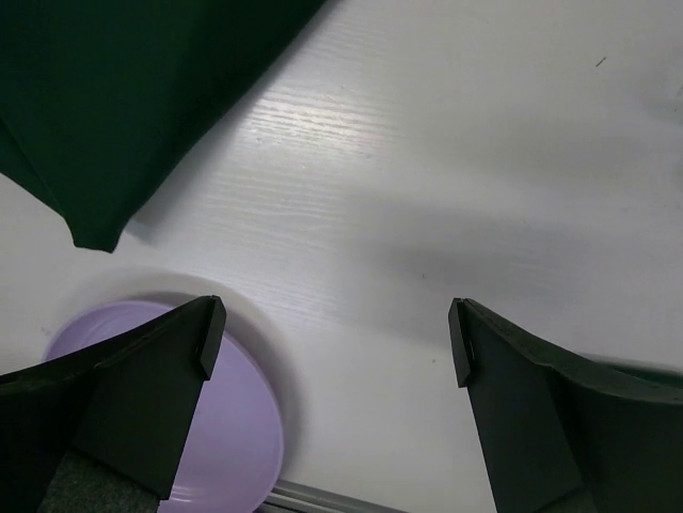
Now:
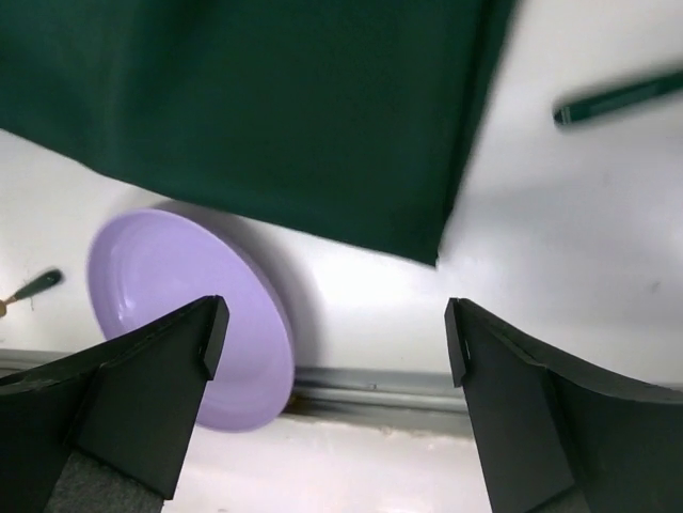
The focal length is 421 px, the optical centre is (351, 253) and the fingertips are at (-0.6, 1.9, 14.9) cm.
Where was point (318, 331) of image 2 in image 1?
[302, 434]
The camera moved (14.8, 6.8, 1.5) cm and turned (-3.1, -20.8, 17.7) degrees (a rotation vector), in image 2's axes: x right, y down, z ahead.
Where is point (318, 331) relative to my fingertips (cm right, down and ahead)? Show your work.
In image 1: (302, 434)
Lens distortion: small
Without the rotation = (302, 434) rotated by (3.1, 20.8, -17.7) degrees = (511, 398)
Shift in x = 511 - 318 = 193 px
Pixels from centre = 511 - 351 = 160 px
Depth = (focal length * move right - pixels from centre * move ahead) / shift = (421 * 14.8 - 160 * 1.5) / 193 = (6230.8 - 240) / 193 = 5990.8 / 193 = 31.0 cm
Right of the camera = (x - centre x) * depth / focal length = (318 - 351) * 31.0 / 421 = -2.4 cm
Down from the camera = (y - centre y) * depth / focal length = (331 - 253) * 31.0 / 421 = 5.7 cm
Offset = (right, down, depth) - fingertips = (-2.4, 5.7, 31.0) - (-0.6, 1.9, 14.9) = (-1.8, 3.8, 16.1) cm
Between the fingers? no
